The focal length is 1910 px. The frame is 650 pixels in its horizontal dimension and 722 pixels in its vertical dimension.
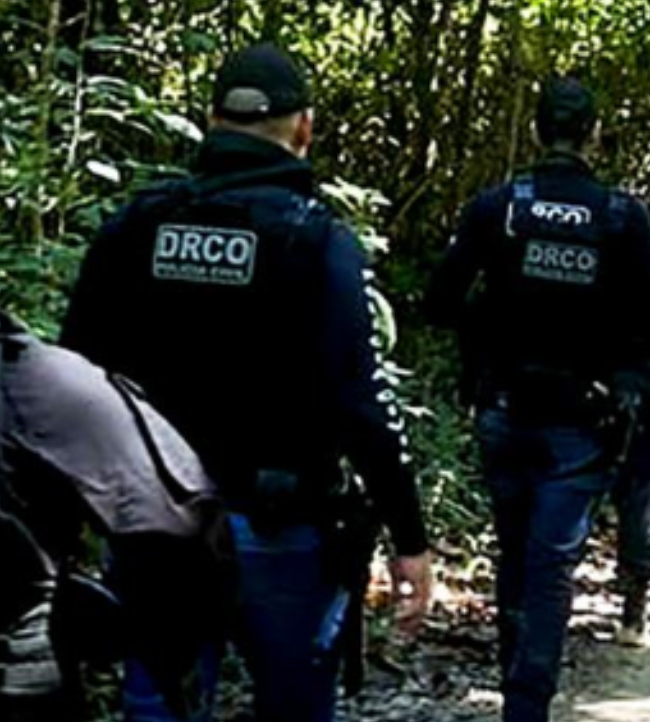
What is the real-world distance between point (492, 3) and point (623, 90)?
8.35 ft

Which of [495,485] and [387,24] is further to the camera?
[387,24]

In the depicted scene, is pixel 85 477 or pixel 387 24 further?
pixel 387 24

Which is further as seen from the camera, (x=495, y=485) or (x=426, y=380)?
(x=426, y=380)

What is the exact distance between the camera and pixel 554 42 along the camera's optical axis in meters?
12.7

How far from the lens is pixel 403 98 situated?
11.8 metres

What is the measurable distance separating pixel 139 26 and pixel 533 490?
3.15 metres

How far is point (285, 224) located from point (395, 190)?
7.85 metres

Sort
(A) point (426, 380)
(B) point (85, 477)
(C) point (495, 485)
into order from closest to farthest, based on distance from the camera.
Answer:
(B) point (85, 477) < (C) point (495, 485) < (A) point (426, 380)

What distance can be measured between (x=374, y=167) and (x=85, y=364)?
9.36 metres

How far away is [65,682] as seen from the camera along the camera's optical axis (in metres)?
2.68

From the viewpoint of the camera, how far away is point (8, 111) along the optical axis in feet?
21.0

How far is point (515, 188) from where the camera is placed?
637 centimetres

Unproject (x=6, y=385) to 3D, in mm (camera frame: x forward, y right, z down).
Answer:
(2566, -424, 33)

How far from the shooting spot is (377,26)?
11.6 metres

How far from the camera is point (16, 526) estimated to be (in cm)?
257

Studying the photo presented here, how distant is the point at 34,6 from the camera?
702cm

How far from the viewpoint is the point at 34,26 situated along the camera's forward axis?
6650 mm

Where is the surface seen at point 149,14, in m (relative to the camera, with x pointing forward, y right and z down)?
(8.50, -0.76, -1.51)

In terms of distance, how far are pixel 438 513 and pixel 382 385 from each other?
19.4 ft

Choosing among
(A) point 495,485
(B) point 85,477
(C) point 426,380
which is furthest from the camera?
(C) point 426,380

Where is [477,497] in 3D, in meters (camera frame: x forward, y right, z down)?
(10.66, 0.85, 0.77)

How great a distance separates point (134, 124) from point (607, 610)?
12.0 feet
